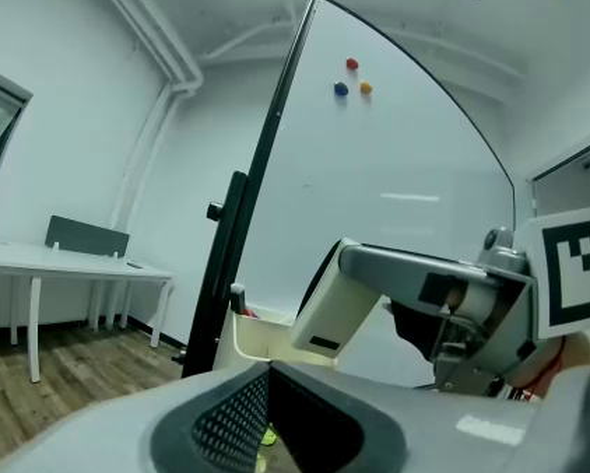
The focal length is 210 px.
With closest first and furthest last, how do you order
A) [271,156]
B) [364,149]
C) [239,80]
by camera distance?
[271,156] < [364,149] < [239,80]

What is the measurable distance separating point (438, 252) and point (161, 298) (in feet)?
6.913

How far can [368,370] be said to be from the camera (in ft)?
1.141

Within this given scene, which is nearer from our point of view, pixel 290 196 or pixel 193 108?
pixel 290 196

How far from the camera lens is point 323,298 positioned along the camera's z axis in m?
0.169

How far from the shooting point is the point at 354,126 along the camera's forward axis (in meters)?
0.363

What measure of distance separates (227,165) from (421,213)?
1833 mm

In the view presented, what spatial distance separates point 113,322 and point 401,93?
110.46 inches

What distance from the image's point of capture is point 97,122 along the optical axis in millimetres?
1226

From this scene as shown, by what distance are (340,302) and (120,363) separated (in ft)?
6.308

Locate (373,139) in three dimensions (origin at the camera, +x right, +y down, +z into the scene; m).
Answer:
(0.150, -0.182, 0.380)

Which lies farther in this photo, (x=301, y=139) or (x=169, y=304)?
(x=169, y=304)

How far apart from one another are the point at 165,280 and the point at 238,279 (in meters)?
1.870

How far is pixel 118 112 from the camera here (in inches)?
54.99

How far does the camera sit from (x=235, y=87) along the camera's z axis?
2.053 m

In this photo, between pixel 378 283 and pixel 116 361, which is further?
pixel 116 361

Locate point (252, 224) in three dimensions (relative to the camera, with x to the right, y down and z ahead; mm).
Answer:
(-57, -17, 278)

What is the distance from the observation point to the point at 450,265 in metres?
0.118

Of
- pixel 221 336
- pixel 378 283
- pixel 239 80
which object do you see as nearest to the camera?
pixel 378 283

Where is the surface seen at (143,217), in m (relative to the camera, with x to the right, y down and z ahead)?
(-1.584, -0.238, 1.884)

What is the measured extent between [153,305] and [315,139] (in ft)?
7.251

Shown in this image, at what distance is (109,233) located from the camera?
1.543 meters

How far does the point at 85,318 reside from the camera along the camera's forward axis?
1.359 metres
